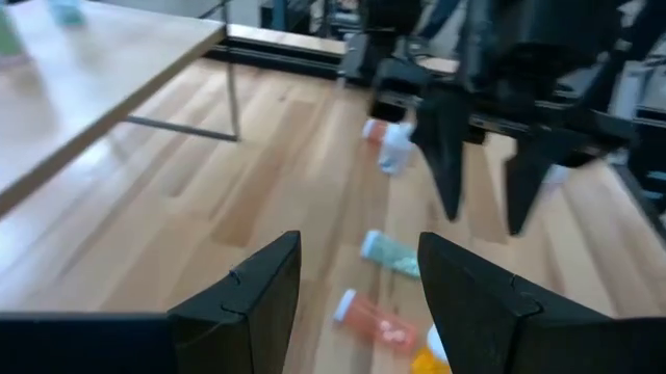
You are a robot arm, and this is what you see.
Q1. In camera terms, does the TCP go up or down to point at the orange bottle located at (376, 325)?
A1. The gripper should go down.

Q2. Tell me whether the orange bottle located at (376, 325) is left or right of the end effector.
A2. Should be right.

Q3. How far ahead, along the approach direction, is the orange bottle located at (376, 325) from the gripper fingers, in meters?
A3. Looks like 0.127 meters.

